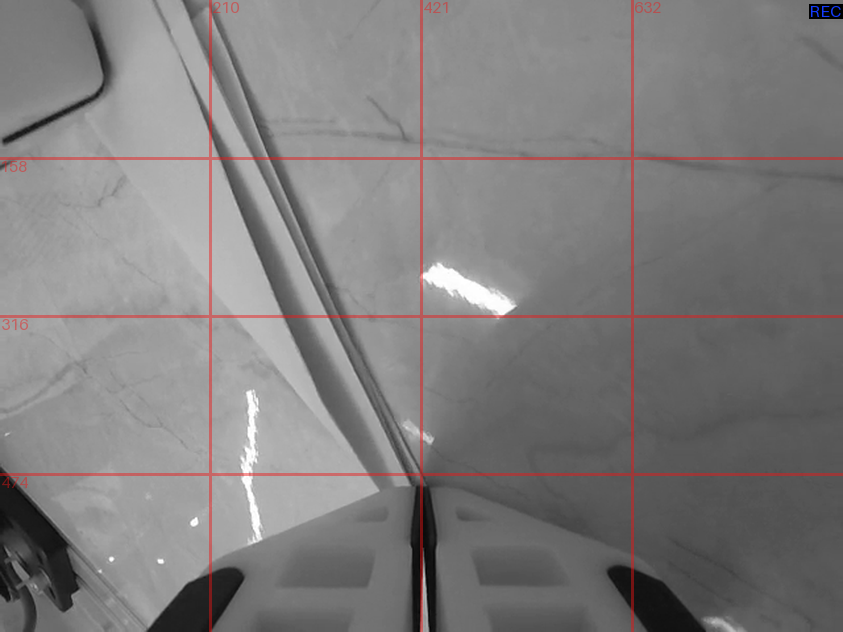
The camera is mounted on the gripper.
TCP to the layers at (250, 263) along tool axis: 2.4 cm.
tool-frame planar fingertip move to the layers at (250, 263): Left by 3.2 cm / up by 3.9 cm.
